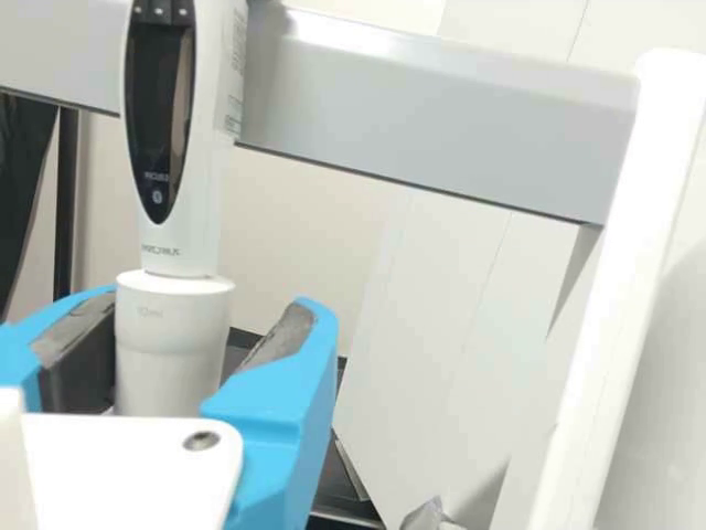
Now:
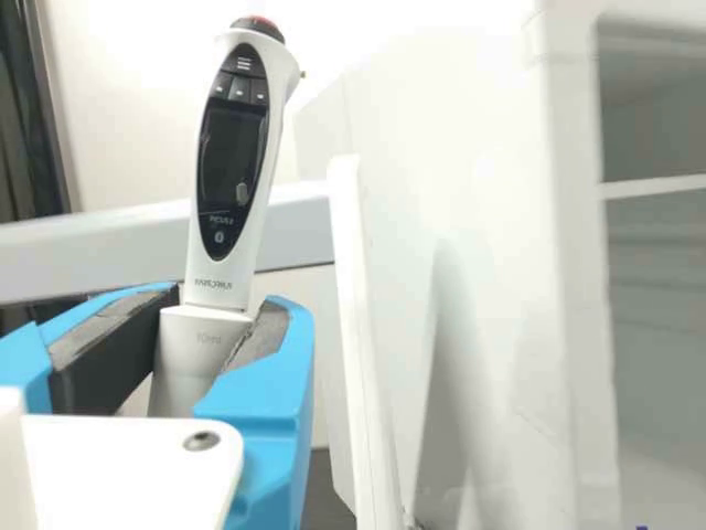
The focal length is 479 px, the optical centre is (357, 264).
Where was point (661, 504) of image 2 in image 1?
out of view
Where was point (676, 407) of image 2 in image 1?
out of view
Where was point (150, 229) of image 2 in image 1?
[306, 58]
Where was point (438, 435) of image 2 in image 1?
hidden
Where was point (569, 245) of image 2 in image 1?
out of view
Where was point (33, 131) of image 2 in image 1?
out of view
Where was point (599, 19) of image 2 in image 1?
out of view
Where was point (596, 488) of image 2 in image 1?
out of view
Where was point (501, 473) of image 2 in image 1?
out of view
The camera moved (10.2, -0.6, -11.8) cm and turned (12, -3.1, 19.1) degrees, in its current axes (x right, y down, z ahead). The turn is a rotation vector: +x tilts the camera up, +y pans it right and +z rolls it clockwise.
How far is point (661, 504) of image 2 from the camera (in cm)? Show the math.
Same point in image 1: out of view, so can't triangulate
Depth by eye: about 42.7 cm
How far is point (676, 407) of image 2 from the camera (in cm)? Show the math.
Same point in image 1: out of view, so can't triangulate
Depth by eye: about 49.2 cm
